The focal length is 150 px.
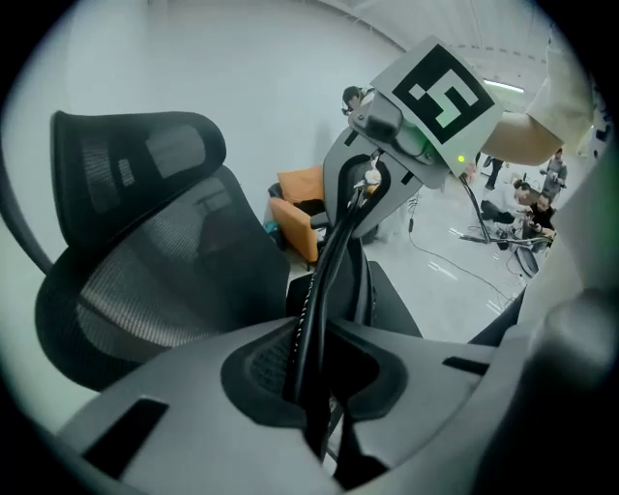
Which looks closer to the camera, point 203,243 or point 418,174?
point 418,174

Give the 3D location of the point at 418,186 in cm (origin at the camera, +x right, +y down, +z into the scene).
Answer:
(12.1, -6.6, 13.2)

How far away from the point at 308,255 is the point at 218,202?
959 mm

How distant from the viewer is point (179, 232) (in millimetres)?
197

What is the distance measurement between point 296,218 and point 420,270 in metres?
1.233

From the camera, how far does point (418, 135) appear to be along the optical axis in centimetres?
10.3

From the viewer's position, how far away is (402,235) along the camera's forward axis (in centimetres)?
152.5

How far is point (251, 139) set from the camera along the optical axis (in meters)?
1.087

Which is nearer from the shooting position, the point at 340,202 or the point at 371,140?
the point at 371,140

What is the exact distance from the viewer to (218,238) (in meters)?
0.290

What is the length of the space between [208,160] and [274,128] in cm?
124.4

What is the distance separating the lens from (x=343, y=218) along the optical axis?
0.540 ft

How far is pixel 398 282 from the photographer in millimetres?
1145

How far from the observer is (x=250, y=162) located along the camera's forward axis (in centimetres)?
119.4

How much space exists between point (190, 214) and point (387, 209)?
0.318 metres

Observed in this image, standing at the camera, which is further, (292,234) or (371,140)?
(292,234)

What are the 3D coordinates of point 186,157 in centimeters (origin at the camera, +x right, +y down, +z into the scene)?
(-23.1, -17.0, 20.7)
